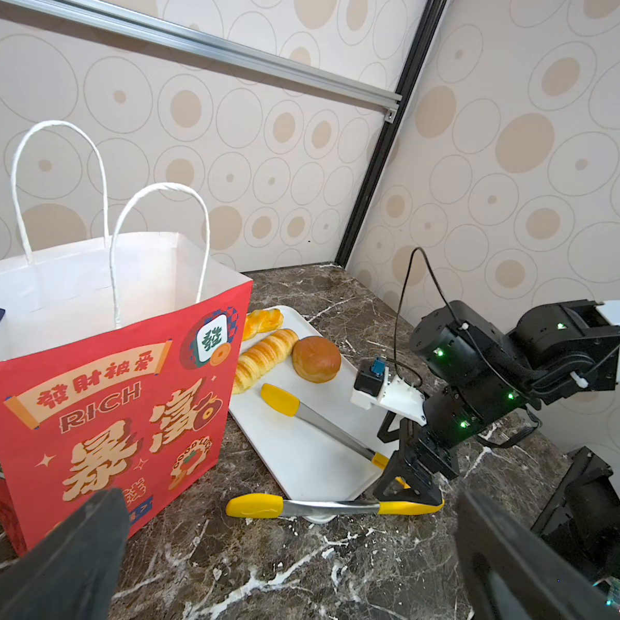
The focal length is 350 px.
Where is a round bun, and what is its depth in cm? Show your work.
Pixel: (316, 356)
Edge pixels: (293, 348), (338, 370)
Apparent size = √((338 - 293)² + (370 - 348)²) = 50 px
True size ≈ 9.0 cm
Depth = focal length · true size / apparent size = 350 · 9.0 / 50 = 63.0 cm
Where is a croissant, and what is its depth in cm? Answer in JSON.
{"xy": [275, 347], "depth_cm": 64.3}
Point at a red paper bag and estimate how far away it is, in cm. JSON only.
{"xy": [54, 330], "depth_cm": 31.4}
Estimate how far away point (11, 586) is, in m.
0.062
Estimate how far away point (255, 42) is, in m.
0.621
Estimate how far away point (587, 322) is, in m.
0.340
